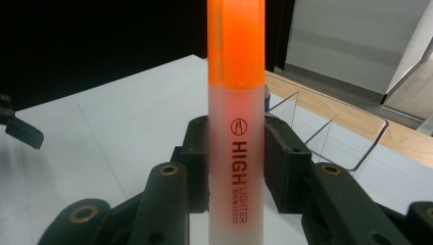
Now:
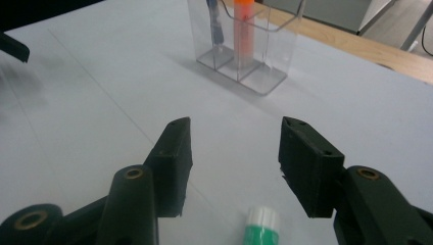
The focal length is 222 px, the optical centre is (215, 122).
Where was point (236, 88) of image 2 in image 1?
hidden
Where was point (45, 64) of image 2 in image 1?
[65, 150]
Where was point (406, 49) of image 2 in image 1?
out of view
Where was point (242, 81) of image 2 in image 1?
hidden
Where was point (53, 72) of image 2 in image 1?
[72, 163]
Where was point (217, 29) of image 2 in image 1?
hidden
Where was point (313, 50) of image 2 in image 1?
[373, 155]
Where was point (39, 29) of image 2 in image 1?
[68, 103]
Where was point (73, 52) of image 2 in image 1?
[97, 136]
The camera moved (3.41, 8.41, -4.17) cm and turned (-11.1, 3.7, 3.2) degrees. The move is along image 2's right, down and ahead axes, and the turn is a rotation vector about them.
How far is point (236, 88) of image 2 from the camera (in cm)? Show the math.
Same point in image 1: hidden, so can't triangulate
Depth ≈ 28.6 cm
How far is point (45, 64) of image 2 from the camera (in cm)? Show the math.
Same point in image 1: (65, 150)
Lens distortion: small
Corrected for the turn = (65, 150) rotated by (11.1, -3.7, -3.2) degrees = (45, 116)
Shift in y = 116 − 64 = 52 px
Pixels from centre = 116 − 122 = -6 px
Depth = (focal length × move down − pixels from centre × move ahead) / shift = (222 × 8.41 − (-6) × (-4.17)) / 52 = (1867.02 − 25.02) / 52 = 1842 / 52 = 35.4 cm
